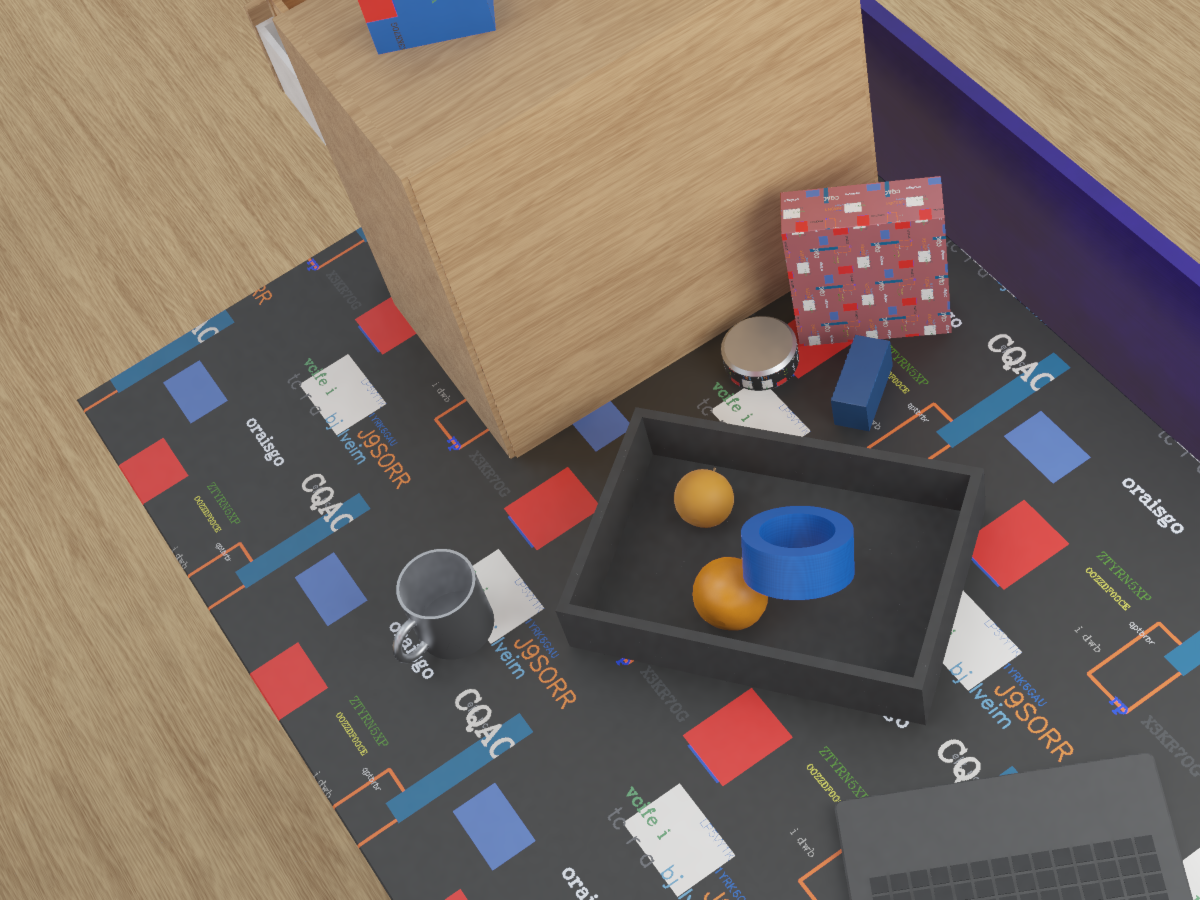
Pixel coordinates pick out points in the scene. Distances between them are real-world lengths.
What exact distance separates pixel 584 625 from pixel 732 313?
44.5 centimetres

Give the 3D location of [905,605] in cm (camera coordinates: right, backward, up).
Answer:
(31.3, -200.9, -15.9)

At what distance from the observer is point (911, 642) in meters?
1.984

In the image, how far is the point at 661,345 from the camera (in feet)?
7.257

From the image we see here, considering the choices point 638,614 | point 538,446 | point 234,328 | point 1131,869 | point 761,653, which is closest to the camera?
point 1131,869

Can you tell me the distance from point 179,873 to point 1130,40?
1987 mm

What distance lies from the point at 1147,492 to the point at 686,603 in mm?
492

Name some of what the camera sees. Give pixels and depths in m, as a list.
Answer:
- mug (438, 596): 2.116 m
- block (862, 382): 2.122 m

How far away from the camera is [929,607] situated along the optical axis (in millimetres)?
2002

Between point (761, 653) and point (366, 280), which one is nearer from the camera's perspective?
point (761, 653)

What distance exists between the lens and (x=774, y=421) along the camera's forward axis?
7.128 feet

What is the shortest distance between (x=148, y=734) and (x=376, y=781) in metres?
0.908

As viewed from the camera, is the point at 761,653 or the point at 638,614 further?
the point at 638,614

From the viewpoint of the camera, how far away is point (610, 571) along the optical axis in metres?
2.098

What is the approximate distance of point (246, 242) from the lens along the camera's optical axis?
10.930 ft

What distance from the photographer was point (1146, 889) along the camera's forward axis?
70.38 inches

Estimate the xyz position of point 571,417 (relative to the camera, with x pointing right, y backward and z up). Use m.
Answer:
(-0.032, -2.213, 0.037)

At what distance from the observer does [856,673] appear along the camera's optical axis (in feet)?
6.217
